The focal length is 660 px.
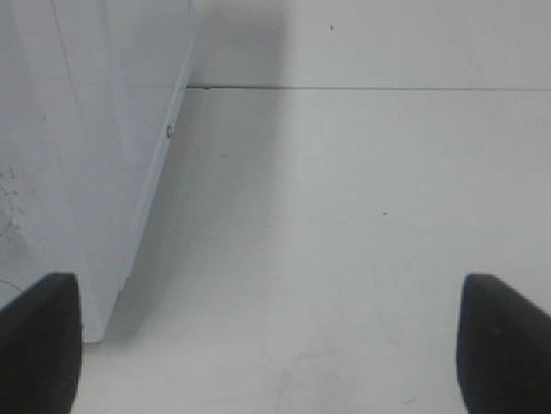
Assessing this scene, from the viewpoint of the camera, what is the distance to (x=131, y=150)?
1.135 ft

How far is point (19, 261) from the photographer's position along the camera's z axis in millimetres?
283

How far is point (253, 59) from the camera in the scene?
54.7 cm

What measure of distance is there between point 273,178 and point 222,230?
57mm

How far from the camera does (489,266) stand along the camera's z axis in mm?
382

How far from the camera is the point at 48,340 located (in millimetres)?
103

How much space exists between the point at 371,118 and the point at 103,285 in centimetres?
25.5

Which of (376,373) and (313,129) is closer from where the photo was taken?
(376,373)

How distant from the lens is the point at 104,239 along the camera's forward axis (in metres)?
0.31

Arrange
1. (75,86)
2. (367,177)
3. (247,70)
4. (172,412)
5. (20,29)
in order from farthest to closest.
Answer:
(247,70), (367,177), (172,412), (75,86), (20,29)

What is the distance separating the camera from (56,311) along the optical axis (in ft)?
0.34

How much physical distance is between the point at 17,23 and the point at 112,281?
0.15 m

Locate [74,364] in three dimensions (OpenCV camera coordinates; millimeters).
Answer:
(-35, 27, 117)

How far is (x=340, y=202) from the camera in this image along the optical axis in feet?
1.38

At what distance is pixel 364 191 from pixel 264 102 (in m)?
0.12

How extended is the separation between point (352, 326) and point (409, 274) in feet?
0.17

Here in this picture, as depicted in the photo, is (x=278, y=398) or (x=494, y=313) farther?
(x=278, y=398)

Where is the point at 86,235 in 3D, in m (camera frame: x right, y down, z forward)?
(-0.081, 0.012, 0.284)

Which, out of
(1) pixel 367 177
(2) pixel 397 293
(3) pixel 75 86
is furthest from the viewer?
(1) pixel 367 177

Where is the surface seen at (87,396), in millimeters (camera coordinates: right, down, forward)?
(-88, 88, 321)

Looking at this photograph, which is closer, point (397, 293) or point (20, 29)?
point (20, 29)

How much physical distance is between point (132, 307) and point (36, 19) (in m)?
0.18

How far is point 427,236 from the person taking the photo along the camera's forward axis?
0.40 metres
